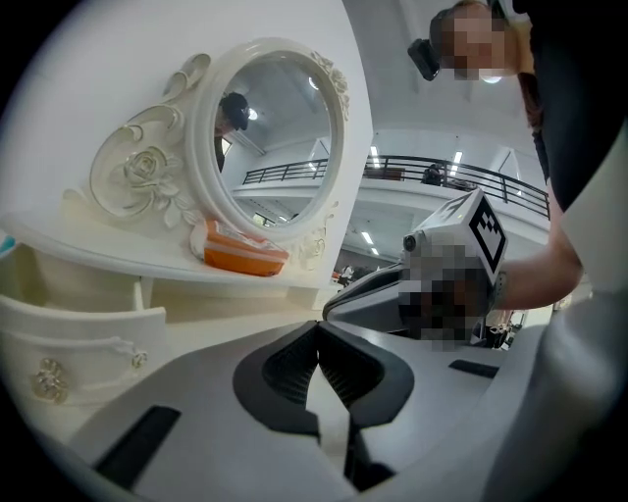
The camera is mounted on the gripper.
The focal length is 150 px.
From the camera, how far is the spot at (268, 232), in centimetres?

35 centimetres

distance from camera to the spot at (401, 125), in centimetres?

293 centimetres

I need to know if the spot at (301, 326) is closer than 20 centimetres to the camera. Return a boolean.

true

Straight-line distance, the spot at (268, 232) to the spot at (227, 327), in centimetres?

23 centimetres

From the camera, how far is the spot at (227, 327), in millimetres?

201 millimetres

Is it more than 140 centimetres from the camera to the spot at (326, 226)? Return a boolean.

false

